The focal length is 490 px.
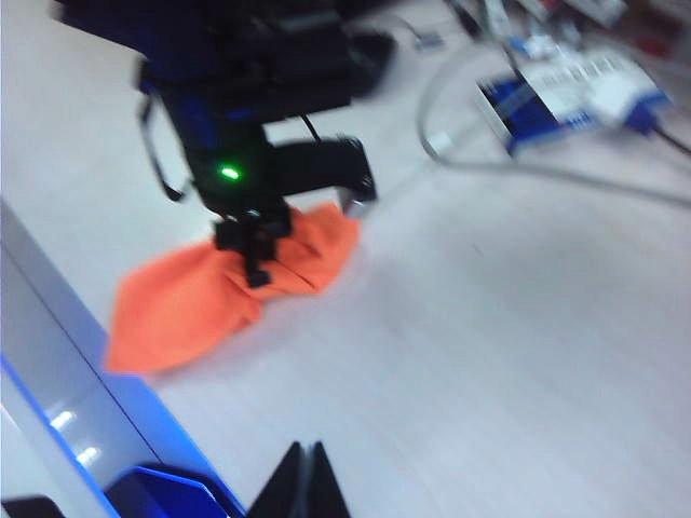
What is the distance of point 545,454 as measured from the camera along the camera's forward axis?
1.228 feet

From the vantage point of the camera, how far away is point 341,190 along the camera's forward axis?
36.5 cm

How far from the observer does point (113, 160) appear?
518 mm

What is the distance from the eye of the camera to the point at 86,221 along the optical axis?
0.480 meters

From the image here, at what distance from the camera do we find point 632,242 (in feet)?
1.530

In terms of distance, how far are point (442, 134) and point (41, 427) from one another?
1.505 ft

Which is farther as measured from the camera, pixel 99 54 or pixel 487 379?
pixel 99 54

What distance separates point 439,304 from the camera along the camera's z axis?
1.429 ft

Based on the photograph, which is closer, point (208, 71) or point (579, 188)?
point (208, 71)

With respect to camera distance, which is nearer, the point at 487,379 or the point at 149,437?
the point at 487,379

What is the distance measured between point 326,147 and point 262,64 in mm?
96

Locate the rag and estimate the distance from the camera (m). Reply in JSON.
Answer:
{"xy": [216, 297], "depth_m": 0.408}

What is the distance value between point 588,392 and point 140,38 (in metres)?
0.394

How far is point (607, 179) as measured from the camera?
1.647 feet

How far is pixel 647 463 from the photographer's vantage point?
37.1 centimetres

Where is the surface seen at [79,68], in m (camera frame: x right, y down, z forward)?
(-0.326, -0.226, 0.589)

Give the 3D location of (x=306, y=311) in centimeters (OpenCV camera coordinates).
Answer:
(-4.0, 4.8, 43.3)

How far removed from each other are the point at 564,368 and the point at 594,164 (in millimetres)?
228
